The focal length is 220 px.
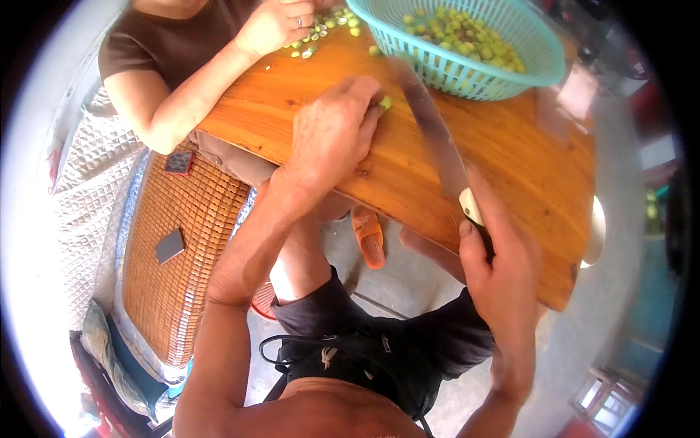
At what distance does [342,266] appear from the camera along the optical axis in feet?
2.974

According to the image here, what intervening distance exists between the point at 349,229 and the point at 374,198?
65.6 centimetres

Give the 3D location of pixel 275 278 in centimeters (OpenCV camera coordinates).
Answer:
(-11.6, 9.1, 37.5)

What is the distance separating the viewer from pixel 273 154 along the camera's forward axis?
0.256m

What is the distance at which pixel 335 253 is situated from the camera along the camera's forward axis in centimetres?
92.2

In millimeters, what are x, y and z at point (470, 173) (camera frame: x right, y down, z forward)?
(110, -46, 166)

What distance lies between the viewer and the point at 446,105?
0.745ft

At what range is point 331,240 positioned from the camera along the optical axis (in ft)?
3.047

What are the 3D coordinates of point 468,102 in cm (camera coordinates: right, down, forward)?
(16.4, -16.1, 22.4)

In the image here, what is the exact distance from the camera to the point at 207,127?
0.942 ft

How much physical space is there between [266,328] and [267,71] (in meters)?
1.027

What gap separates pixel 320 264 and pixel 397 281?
555mm

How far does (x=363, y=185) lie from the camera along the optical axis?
239 mm

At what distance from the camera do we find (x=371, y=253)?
0.863 metres

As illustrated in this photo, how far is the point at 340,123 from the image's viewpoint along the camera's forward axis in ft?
0.585
